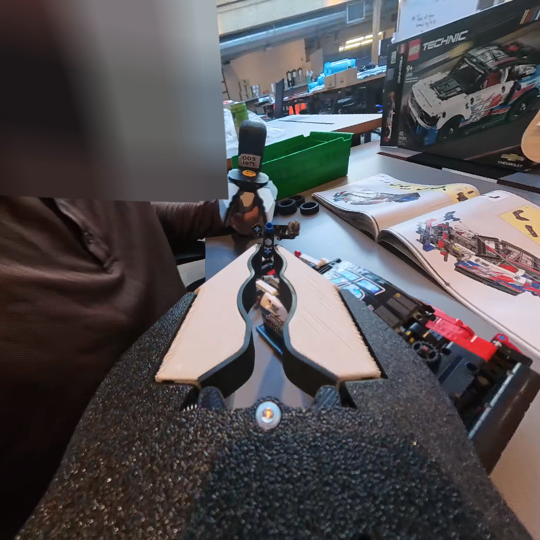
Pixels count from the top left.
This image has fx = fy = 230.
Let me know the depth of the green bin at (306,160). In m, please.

0.565 m.

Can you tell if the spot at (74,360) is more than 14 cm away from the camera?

Yes

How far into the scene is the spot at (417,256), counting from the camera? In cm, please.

It's about 29.3 cm away.

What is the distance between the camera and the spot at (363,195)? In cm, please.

It's roughly 48.6 cm from the lens.

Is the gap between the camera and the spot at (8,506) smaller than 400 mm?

Yes

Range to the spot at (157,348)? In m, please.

The spot at (157,348) sits about 0.071 m away.

